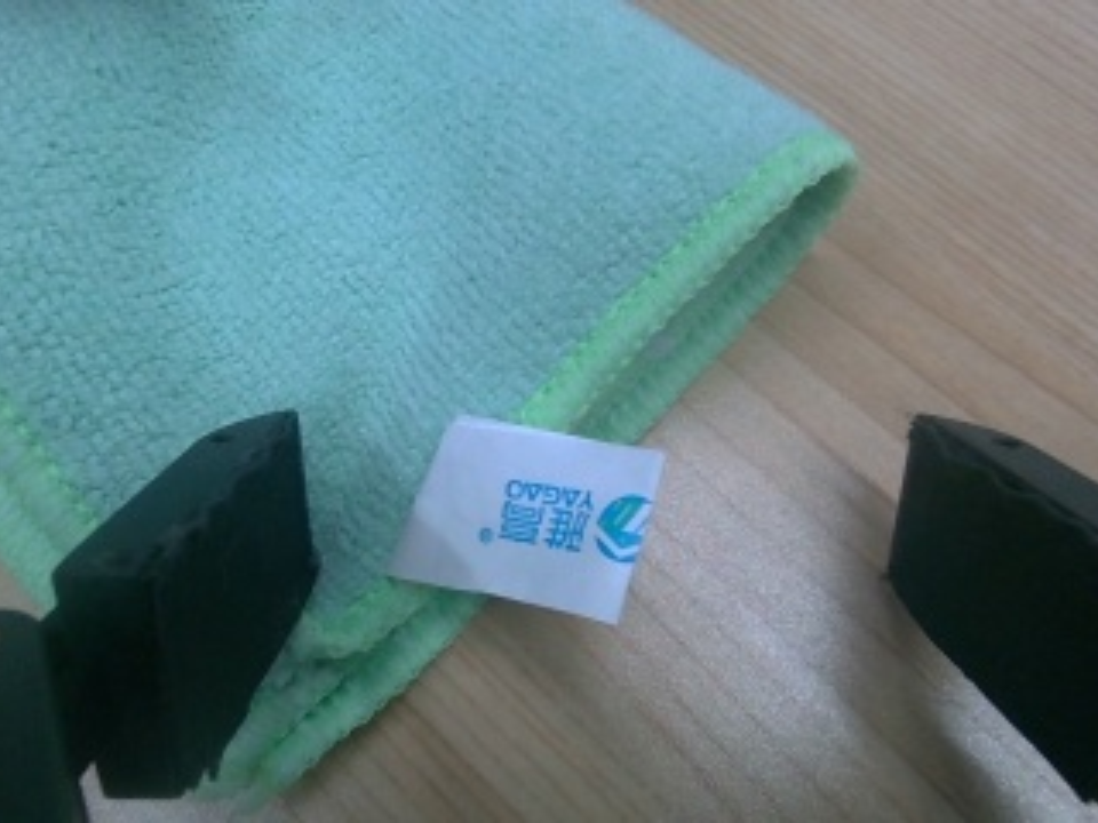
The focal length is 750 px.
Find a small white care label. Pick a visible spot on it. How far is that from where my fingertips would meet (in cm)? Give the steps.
Where the fingertips would meet: pixel (596, 454), depth ≈ 11.2 cm
Small white care label: pixel (536, 498), depth ≈ 8.8 cm
Forward = object depth − fingertip depth = 8.8 − 11.2 = -2.4 cm
Right of the fingertips ≈ -0.9 cm
Down from the fingertips ≈ 0.4 cm
Total distance = √(forward² + right² + down²) = √((-2.4)² + (-0.9)² + 0.4²) = 2.6 cm
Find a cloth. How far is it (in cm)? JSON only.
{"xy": [396, 214], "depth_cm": 9.8}
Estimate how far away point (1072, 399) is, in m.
0.110
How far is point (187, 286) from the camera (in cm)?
9.9
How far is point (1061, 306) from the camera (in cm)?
11.7
